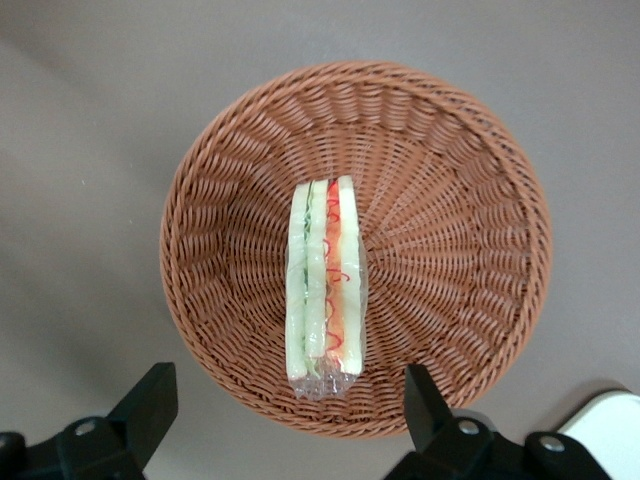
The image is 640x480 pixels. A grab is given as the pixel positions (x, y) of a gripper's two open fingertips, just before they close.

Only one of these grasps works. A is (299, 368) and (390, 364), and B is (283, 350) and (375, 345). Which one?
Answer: B

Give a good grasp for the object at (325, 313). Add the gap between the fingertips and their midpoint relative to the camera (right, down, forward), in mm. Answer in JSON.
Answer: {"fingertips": [[267, 325], [388, 320]], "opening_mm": 81, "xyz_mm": [3, 52, 258]}

